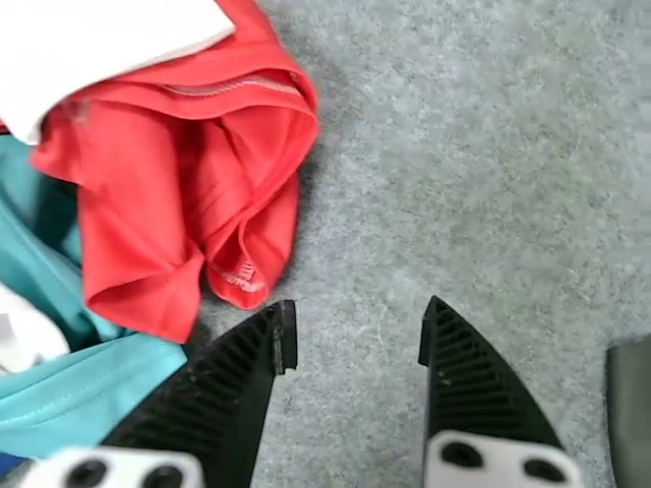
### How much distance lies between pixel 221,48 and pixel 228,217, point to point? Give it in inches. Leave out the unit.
2.8

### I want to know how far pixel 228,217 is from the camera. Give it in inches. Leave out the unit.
8.2

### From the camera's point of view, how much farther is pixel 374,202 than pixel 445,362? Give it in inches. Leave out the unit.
5.6

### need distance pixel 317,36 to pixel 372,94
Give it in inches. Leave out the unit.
1.6

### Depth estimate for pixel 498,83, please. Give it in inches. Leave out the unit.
9.6

